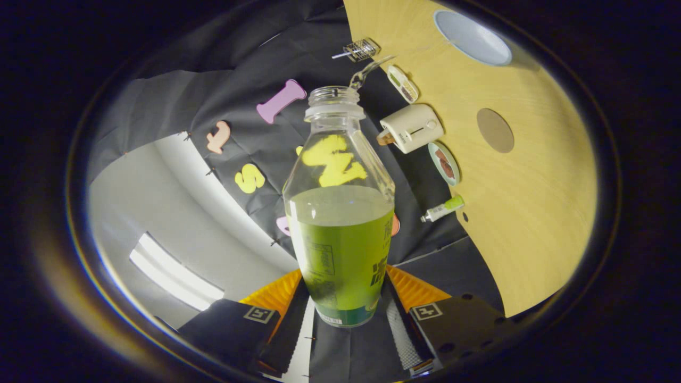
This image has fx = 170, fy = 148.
**Question:** which one is more distant the small plate @ (445, 164) or the small oblong tray @ (402, 83)
**Answer:** small plate

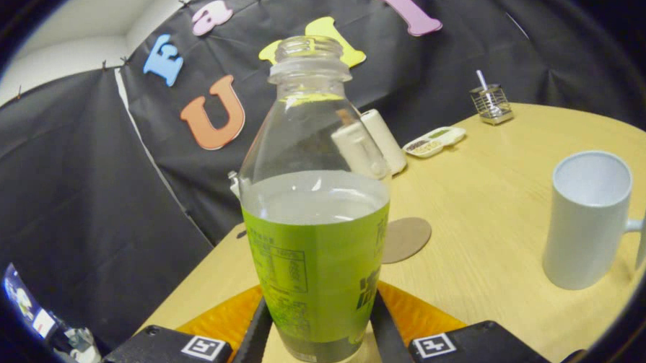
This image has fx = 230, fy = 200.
**Question:** which one is more distant the pale wood-grain bench @ (496, 265) or the point at (340, 355)
**Answer:** pale wood-grain bench @ (496, 265)

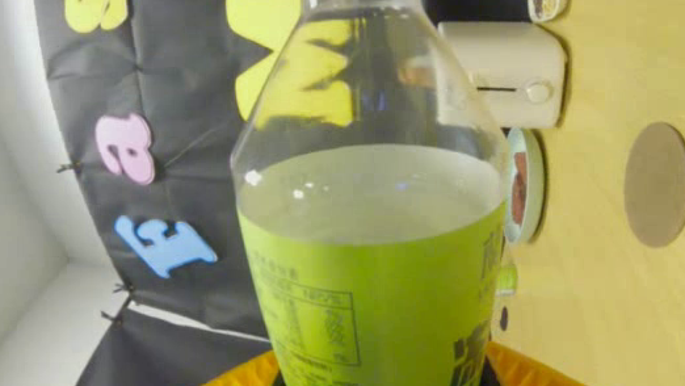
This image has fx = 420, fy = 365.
**Question:** which one is more distant the bottle @ (372, 214) or the point at (217, 271)
**Answer:** point at (217, 271)

